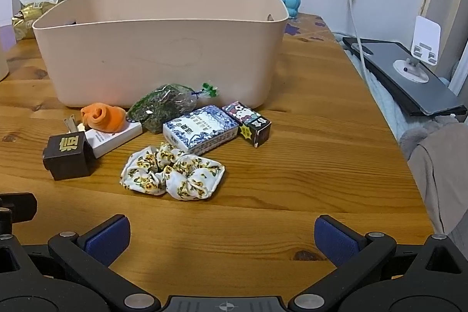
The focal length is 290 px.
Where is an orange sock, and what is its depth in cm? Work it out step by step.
Position in the image: (102, 117)
Edges: (99, 131), (106, 104)
Span in the image = √((106 − 99)² + (131 − 104)²) = 28 px
Physical span ≈ 2.8 cm
Distance from the camera = focal length × physical span / span in the image = 290 × 2.8 / 28 = 29.0 cm
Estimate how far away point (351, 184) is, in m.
0.277
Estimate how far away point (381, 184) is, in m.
0.278
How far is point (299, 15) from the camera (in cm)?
68.0
